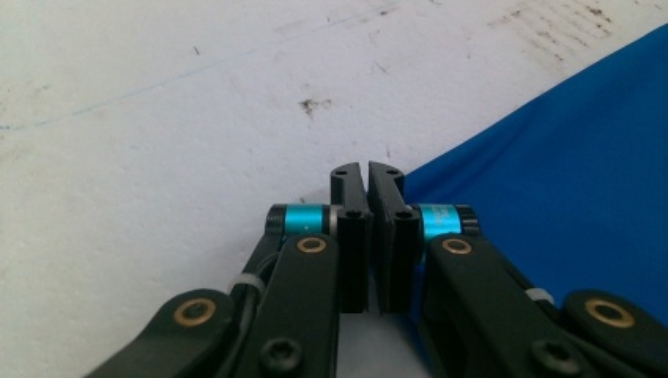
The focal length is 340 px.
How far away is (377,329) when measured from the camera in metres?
0.093

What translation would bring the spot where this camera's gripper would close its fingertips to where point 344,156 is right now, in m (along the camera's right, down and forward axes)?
(-0.006, -0.014, 0.019)

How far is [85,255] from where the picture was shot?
0.105 meters

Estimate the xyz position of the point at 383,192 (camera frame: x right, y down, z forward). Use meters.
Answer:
(0.013, 0.001, 0.090)

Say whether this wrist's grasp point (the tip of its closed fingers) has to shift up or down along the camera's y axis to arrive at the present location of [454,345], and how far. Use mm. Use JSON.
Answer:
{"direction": "down", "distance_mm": 31}

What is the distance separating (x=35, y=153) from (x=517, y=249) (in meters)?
0.165

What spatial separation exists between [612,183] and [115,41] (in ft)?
0.684

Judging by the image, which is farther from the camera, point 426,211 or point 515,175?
point 515,175

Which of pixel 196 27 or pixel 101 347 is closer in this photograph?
pixel 101 347

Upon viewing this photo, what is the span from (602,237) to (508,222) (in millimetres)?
30

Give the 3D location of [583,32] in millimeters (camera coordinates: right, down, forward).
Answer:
(136, -85, 185)

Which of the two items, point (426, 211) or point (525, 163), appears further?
point (525, 163)

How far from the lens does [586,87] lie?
15.7cm

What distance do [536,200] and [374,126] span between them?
0.211ft

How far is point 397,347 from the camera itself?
0.328 feet

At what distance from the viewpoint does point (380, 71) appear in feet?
0.510

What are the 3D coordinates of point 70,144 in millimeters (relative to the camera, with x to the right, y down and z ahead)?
(-96, -16, 123)

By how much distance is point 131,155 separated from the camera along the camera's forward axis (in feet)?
0.404

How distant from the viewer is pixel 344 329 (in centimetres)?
9.7

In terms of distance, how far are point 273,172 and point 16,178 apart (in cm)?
8.6

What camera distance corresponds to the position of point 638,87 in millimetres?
159

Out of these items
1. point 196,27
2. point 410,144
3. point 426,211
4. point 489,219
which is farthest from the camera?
point 196,27

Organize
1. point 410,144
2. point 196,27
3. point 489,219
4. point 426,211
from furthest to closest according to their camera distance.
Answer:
1. point 196,27
2. point 410,144
3. point 489,219
4. point 426,211

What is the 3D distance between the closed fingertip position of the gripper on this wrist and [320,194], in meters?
0.018

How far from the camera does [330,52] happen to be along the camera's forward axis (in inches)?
6.26

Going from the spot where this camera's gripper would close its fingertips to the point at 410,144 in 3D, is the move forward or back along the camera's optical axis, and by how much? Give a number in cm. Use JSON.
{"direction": "forward", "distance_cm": 2.5}

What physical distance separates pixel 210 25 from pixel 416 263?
5.75 inches
